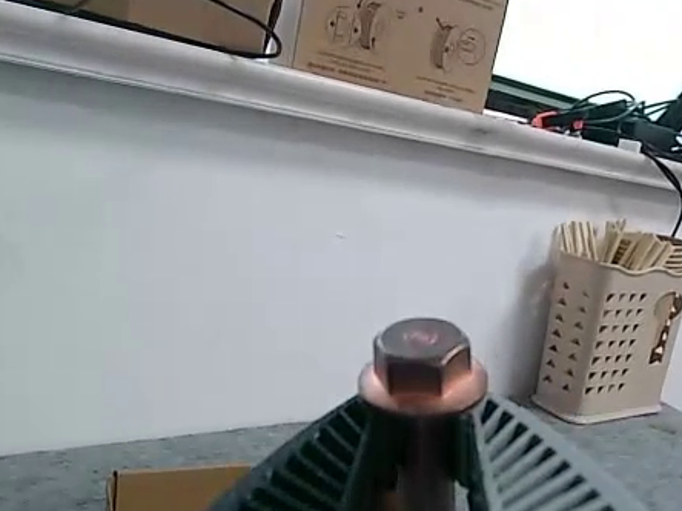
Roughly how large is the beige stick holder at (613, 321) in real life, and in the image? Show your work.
Physical size ≈ 15.3 cm
Edges: (599, 420), (623, 269)
Apparent size = √((623 - 599)² + (420 - 269)²) = 153 px
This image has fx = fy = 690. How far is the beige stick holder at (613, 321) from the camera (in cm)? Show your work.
Distance = focal length · physical size / apparent size = 690 · 15.3 / 153 = 69.0 cm
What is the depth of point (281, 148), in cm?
50.0
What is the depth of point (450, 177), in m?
0.59
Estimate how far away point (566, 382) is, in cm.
66.6
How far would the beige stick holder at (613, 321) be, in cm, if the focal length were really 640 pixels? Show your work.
Distance = focal length · physical size / apparent size = 640 · 15.3 / 153 = 64.0 cm
